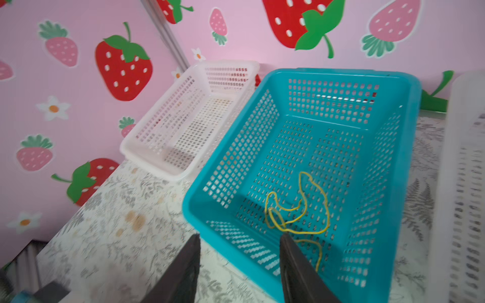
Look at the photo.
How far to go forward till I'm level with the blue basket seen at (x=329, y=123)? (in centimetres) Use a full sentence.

Measured along the approach axis, the fingertips are short of the blue basket seen at (x=329, y=123) by 30.0 cm.

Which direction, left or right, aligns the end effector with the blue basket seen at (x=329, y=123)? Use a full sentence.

Relative to the end effector, the blue basket seen at (x=329, y=123) falls on the right.

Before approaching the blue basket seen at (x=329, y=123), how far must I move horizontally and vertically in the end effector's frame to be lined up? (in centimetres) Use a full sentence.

In the end effector's frame, pointing the fingers straight at the blue basket seen at (x=329, y=123) calls for a shift of 20.6 cm to the right and 4.0 cm down.

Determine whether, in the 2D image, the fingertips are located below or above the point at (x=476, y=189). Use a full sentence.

In the 2D image, the fingertips are below the point at (x=476, y=189).

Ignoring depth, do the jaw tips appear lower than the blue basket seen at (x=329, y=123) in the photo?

Yes.

